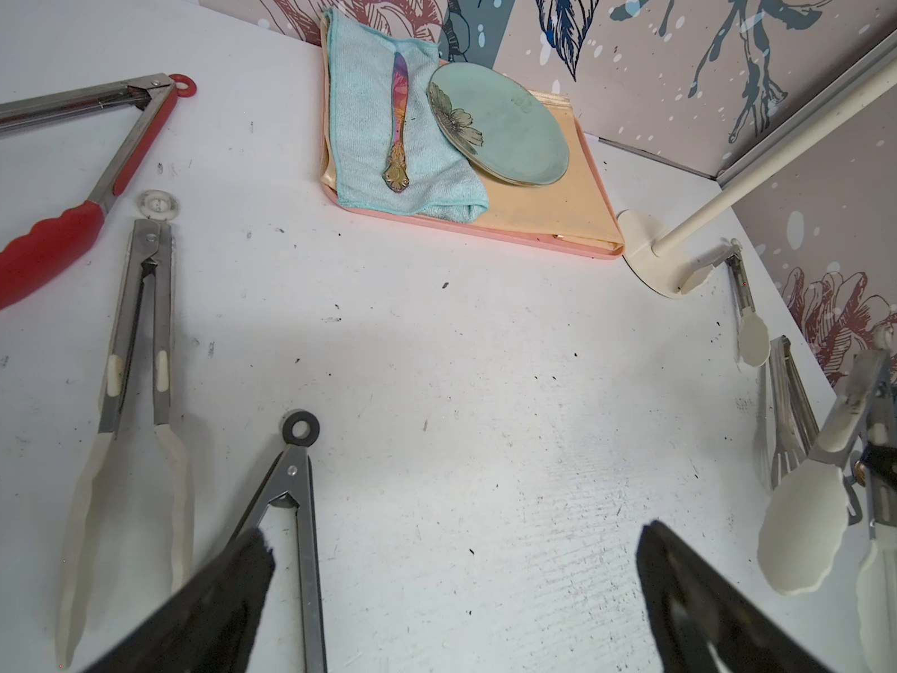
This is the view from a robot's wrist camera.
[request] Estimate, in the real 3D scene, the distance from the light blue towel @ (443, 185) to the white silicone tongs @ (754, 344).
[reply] 18.3 in
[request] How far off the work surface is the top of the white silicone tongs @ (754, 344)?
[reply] 1.1 in
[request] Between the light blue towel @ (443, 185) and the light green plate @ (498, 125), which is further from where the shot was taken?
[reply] The light green plate
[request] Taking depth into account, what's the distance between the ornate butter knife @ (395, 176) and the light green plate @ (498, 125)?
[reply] 7.8 in
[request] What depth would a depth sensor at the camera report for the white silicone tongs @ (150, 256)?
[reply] 9.8 in
